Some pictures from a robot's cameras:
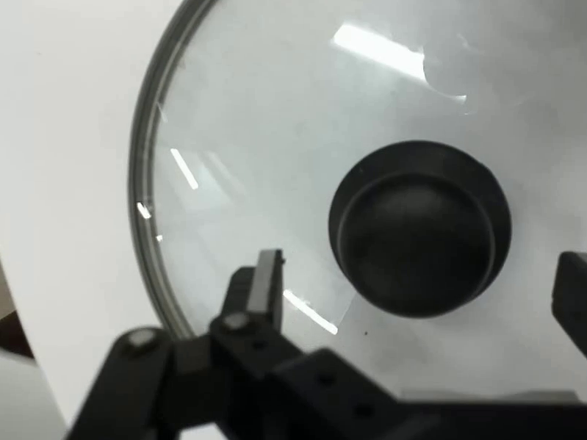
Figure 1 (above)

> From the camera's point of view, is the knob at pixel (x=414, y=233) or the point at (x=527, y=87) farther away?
the point at (x=527, y=87)
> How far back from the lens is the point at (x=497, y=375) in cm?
21.9 cm
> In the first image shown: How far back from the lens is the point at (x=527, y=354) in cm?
21.3 cm
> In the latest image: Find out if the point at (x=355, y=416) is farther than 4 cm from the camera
yes
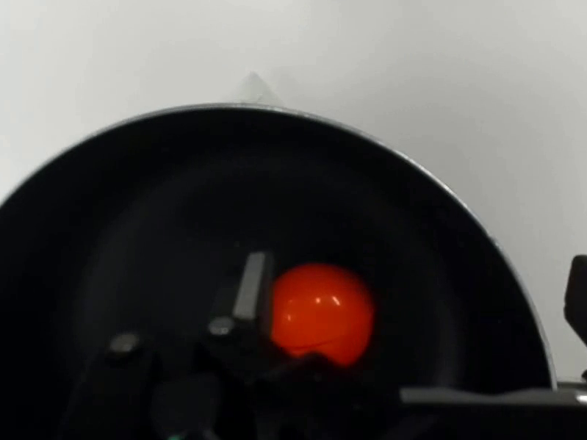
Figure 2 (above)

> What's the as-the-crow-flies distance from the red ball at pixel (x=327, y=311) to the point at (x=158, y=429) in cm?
15.8 cm
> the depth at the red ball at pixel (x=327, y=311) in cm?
26.4 cm
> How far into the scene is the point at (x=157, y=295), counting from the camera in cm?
31.4 cm
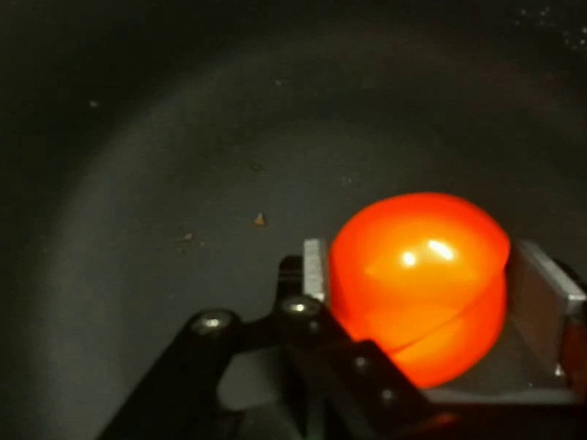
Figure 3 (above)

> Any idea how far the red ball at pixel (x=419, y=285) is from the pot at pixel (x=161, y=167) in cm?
9.9 cm
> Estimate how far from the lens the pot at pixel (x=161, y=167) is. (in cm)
19.1 cm
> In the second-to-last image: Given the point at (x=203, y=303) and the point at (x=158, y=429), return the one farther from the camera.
the point at (x=203, y=303)
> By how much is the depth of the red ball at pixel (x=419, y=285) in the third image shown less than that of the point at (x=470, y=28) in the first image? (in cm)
4.5 cm
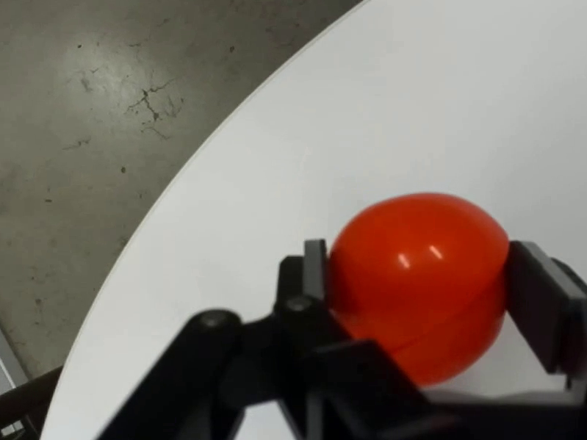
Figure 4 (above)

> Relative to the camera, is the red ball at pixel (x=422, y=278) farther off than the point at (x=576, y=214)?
no
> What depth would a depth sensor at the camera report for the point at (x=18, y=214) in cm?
135.2 cm
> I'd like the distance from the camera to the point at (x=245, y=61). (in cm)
108.0 cm
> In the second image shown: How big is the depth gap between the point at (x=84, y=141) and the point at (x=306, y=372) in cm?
11.2 cm
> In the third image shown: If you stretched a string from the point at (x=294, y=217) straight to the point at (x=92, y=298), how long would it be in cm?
7.8 cm
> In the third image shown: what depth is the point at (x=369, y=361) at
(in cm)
9.8 cm
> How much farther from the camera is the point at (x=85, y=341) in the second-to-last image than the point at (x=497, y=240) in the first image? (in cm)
3.8 cm
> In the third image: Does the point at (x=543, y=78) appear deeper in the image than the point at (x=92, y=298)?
no
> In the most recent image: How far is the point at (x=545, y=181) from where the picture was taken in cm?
21.0 cm
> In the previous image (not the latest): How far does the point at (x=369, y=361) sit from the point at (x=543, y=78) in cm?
10.8 cm
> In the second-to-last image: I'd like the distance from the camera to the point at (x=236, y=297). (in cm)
20.4 cm
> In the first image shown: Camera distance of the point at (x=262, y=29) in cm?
21.7 cm
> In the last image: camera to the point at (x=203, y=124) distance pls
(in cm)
113.0 cm
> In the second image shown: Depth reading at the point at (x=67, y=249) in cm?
27.9 cm
